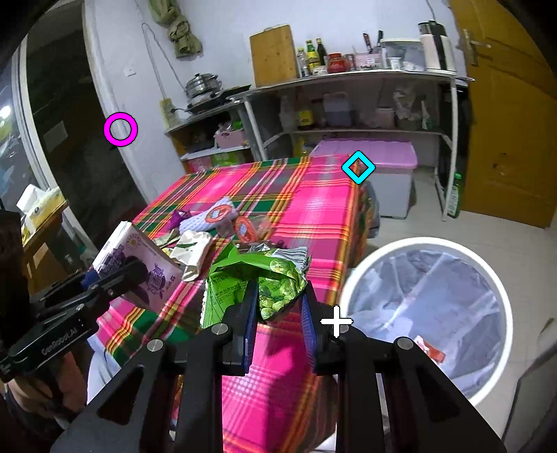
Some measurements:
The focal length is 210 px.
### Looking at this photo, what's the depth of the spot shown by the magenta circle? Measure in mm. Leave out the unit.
1023

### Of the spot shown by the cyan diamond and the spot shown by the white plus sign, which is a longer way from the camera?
spot shown by the cyan diamond

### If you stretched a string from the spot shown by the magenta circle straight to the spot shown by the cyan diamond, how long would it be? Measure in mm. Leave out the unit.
1482

